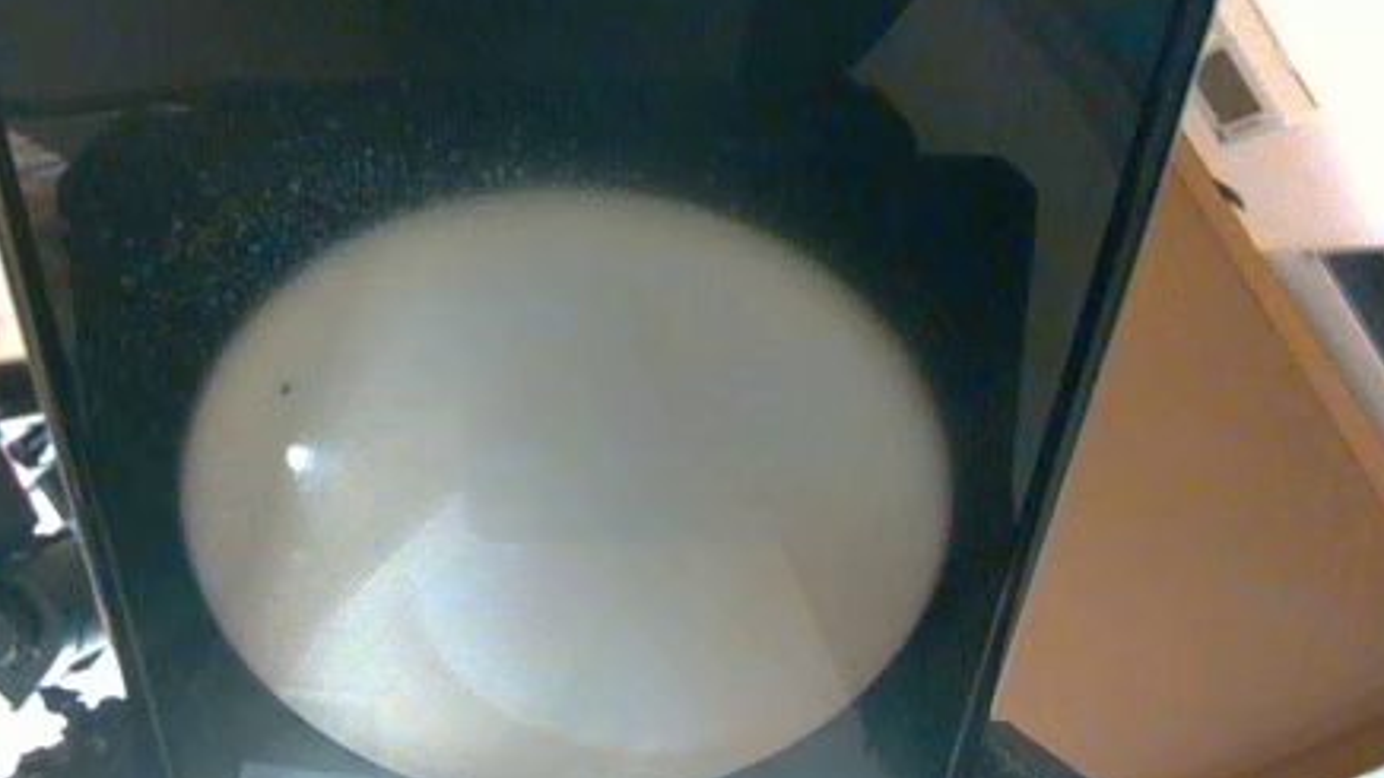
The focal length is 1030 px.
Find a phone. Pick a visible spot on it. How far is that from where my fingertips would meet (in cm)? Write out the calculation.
Where the fingertips would meet: at (568, 769), depth ≈ 9.5 cm
Phone: at (572, 166), depth ≈ 6.5 cm
Forward = object depth − fingertip depth = 6.5 − 9.5 = -3.0 cm
Right of the fingertips ≈ 0.1 cm
Down from the fingertips ≈ -4.9 cm
Distance = √(forward² + right² + down²) = √((-3.0)² + 0.1² + (-4.9)²) = 5.7 cm
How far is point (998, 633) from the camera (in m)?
0.083
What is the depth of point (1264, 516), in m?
0.898
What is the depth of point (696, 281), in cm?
6.8
